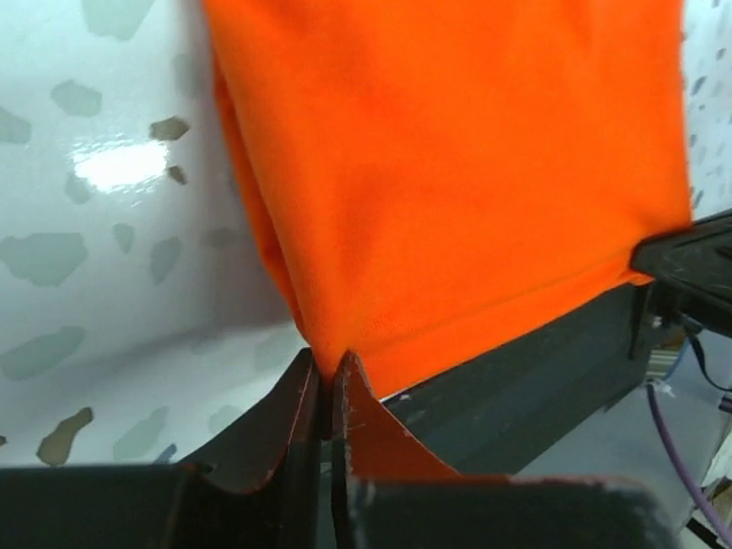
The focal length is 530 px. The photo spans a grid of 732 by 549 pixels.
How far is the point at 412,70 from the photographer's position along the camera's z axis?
0.555 ft

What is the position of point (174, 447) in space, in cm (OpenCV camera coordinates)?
(-6.4, 5.7, 17.3)

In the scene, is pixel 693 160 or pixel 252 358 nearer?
pixel 252 358

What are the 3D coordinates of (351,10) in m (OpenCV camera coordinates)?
(-0.004, -0.076, 0.150)

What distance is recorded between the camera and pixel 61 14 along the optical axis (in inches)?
4.48

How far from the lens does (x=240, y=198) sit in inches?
6.20

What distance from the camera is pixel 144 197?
0.139 meters

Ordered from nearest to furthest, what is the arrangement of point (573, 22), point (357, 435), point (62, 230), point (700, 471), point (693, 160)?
point (357, 435)
point (62, 230)
point (573, 22)
point (693, 160)
point (700, 471)

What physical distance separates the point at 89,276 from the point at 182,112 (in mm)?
50

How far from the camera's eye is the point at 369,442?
0.084 meters

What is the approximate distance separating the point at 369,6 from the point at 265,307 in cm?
10.0

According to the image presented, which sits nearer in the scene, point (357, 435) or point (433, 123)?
point (357, 435)

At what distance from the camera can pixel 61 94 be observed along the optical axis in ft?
0.390

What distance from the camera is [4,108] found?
11.3 cm

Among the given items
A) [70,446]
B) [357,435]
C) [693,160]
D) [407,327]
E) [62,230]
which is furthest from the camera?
[693,160]

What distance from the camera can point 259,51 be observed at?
138 mm

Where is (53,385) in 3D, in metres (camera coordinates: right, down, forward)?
(-0.085, 0.030, 0.140)

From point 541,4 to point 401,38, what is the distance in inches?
2.93

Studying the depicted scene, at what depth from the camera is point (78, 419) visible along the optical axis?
148 millimetres

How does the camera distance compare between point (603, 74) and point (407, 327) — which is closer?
point (407, 327)

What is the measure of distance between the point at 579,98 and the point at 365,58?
0.112 metres

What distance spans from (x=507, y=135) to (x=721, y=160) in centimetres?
31.1

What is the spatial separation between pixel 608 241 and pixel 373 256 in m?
0.135
